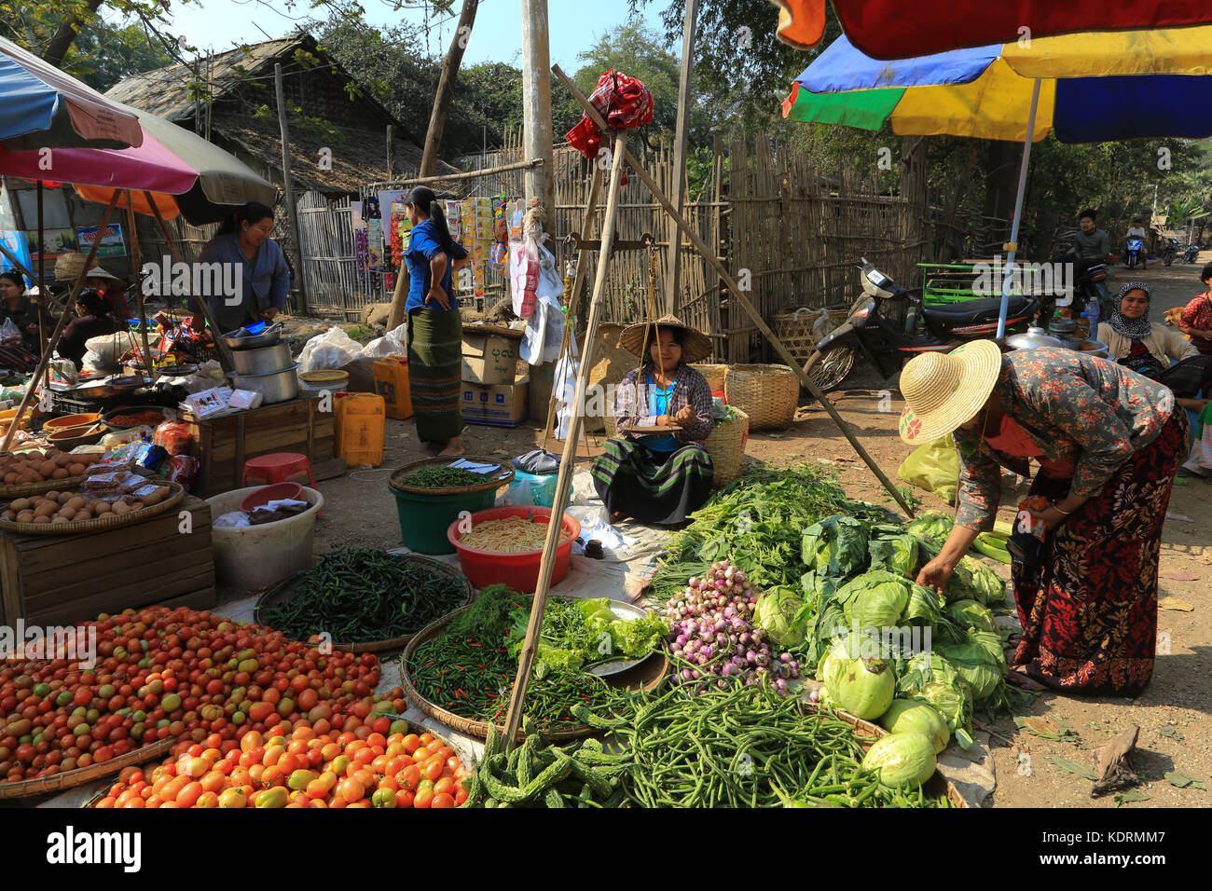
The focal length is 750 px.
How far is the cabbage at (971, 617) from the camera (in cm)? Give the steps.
Edges: (946, 612), (992, 616)
True size ≈ 20.4 cm
Size in the image = √((992 - 946)² + (616 - 612)²) = 46 px
Distance = focal length × true size / size in the image = 750 × 20.4 / 46 = 332.6 cm
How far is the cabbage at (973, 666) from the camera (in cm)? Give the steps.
Edges: (943, 644), (987, 699)
True size ≈ 28.6 cm
Size in the image = √((987 - 943)² + (699 - 644)²) = 70 px
Distance = focal length × true size / size in the image = 750 × 28.6 / 70 = 306.4 cm
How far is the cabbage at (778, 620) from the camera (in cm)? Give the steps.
Edges: (783, 586), (783, 647)
True size ≈ 26.6 cm
Size in the image = 647 - 586 = 61 px
Distance = focal length × true size / size in the image = 750 × 26.6 / 61 = 327.0 cm
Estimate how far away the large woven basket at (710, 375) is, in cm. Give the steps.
Edges: (691, 367), (729, 367)
True size ≈ 35.6 cm
Size in the image = 729 - 691 = 38 px
Distance = focal length × true size / size in the image = 750 × 35.6 / 38 = 702.6 cm
